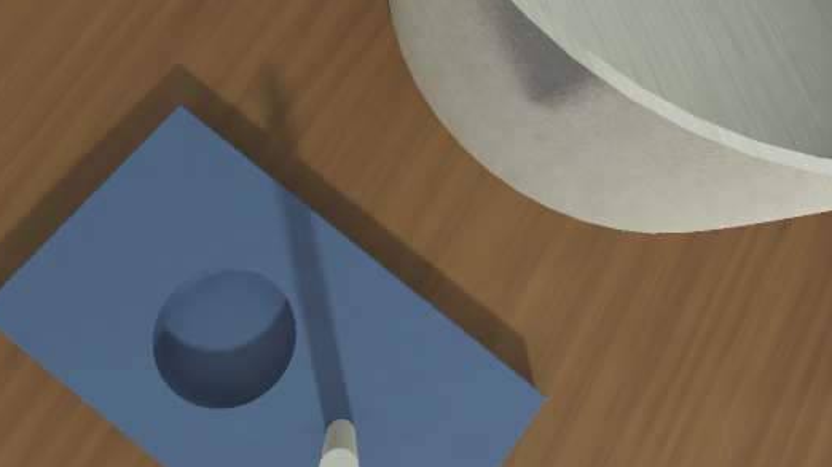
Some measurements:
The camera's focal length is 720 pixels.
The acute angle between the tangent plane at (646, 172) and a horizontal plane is 88 deg.
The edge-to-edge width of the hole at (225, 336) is 1.6 inches.
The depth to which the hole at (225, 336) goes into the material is 0.5 inches.
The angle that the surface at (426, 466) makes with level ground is 0 deg.
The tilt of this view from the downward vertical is 10 deg.
